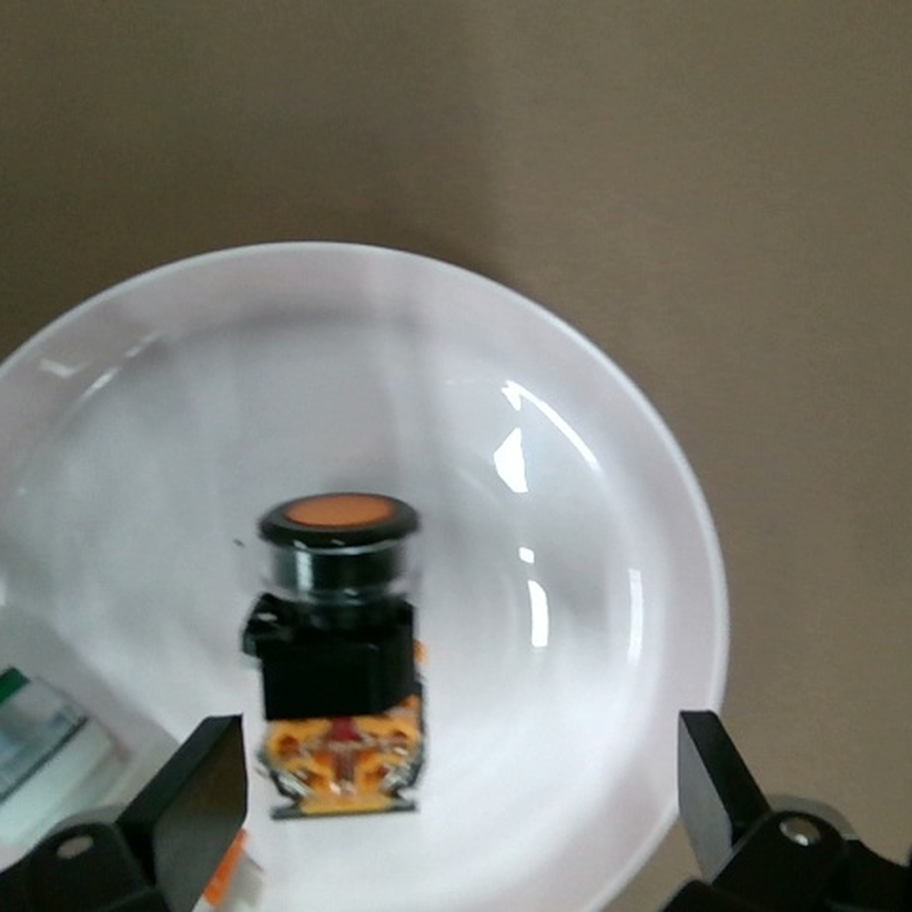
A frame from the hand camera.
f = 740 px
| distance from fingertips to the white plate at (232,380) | 94 millimeters |
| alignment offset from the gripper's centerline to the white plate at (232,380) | 53 millimeters to the left; 77 millimeters up |
